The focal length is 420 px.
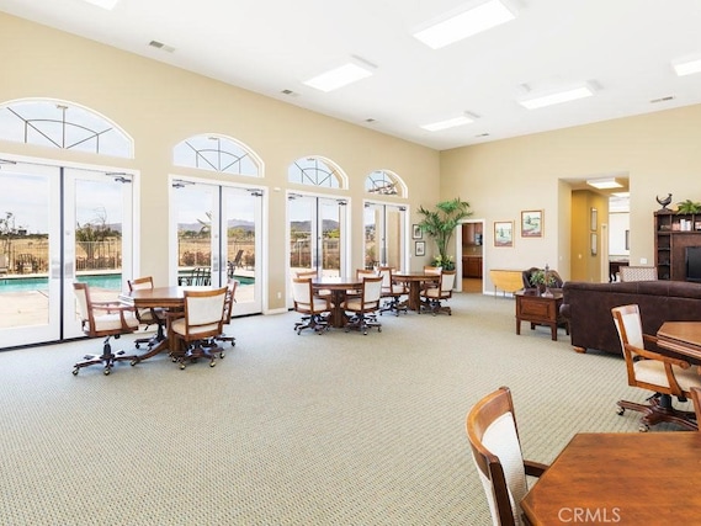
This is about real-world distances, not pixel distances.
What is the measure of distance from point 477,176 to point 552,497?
11.8 metres

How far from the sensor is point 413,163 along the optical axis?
1184cm

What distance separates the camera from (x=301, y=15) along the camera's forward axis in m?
5.26

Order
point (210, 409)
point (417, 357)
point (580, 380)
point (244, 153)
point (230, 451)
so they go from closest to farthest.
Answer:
point (230, 451), point (210, 409), point (580, 380), point (417, 357), point (244, 153)

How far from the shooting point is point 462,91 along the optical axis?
7.90 metres

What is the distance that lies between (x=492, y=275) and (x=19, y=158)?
10.2 meters

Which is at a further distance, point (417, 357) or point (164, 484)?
point (417, 357)

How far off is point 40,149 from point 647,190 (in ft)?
36.8

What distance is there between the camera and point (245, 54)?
644 cm

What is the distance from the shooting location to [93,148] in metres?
6.20

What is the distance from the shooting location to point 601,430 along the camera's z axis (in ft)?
10.4

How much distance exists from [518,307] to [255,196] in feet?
16.9

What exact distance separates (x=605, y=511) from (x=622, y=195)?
1641 cm

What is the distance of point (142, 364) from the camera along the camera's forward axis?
16.3 ft

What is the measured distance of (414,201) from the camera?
11.9 metres

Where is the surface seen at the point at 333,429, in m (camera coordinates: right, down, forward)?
(-0.13, 1.27, 3.24)

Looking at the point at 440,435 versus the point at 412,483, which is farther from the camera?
the point at 440,435

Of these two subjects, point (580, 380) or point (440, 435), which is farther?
point (580, 380)

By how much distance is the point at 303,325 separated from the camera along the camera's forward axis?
22.5ft

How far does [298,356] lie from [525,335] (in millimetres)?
3568

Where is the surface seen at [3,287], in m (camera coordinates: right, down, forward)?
(-4.55, 0.32, 5.57)

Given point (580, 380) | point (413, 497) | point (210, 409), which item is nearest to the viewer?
point (413, 497)

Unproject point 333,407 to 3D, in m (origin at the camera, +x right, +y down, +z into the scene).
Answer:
(-0.15, 1.26, 3.69)
